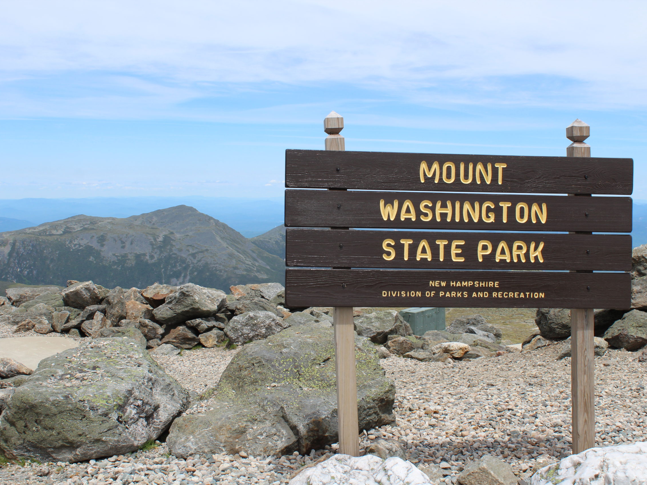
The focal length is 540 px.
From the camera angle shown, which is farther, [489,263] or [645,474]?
[489,263]

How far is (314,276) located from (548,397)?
6311 mm

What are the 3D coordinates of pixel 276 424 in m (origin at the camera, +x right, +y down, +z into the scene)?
(-0.72, 2.76, 8.11)

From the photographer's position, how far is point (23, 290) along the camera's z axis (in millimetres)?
27195

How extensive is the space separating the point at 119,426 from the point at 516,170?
6786 millimetres

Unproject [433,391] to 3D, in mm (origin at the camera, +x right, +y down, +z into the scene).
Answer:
(2301, 3117, 11182)

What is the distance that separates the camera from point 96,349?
944cm

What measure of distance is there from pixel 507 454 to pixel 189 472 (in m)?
4.65

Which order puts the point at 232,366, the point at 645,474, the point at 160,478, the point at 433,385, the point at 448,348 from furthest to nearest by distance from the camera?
the point at 448,348 > the point at 433,385 > the point at 232,366 > the point at 160,478 > the point at 645,474

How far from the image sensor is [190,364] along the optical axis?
16.4 metres

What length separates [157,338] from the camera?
747 inches

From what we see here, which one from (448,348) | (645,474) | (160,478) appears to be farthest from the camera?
(448,348)

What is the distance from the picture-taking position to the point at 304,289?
719cm

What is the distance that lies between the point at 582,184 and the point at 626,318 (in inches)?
343

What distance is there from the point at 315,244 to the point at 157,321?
46.1 feet

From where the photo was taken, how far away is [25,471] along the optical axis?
24.7ft

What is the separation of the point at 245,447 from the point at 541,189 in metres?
5.60

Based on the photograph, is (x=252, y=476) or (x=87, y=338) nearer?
(x=252, y=476)

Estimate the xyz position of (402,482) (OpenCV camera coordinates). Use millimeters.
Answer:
(893, 2720, 6047)

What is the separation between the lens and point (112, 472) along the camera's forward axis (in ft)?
24.1

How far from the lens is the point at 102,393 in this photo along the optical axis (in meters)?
8.04

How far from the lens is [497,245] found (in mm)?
7313

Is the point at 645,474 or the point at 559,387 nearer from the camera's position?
the point at 645,474
